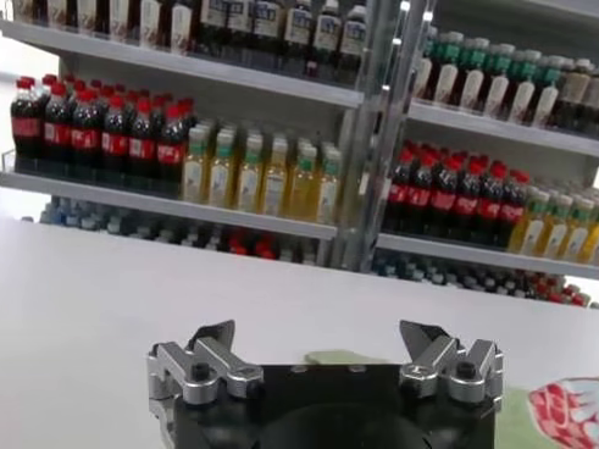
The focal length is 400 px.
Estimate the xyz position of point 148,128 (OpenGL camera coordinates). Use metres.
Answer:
(-0.384, 0.242, -1.016)

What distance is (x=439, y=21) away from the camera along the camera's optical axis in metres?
1.303

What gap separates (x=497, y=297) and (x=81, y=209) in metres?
1.164

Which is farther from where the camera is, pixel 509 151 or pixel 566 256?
pixel 509 151

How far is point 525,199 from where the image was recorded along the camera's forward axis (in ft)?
3.755

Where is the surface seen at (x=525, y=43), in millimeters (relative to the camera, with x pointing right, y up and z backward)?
(758, 607, -1359)

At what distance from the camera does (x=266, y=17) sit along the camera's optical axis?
0.995 metres

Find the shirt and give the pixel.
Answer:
(342, 358)

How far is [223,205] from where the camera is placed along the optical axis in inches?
42.46

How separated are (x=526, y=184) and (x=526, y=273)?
1.312 feet

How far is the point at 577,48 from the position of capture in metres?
1.378

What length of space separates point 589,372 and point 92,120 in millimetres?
1106

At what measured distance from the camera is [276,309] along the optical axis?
0.489m

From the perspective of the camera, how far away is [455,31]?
52.36 inches

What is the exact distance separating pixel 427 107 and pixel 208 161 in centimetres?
58.6

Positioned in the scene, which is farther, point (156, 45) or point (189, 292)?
point (156, 45)

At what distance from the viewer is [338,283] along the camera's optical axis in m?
0.591

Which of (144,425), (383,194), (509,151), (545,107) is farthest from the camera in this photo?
(509,151)
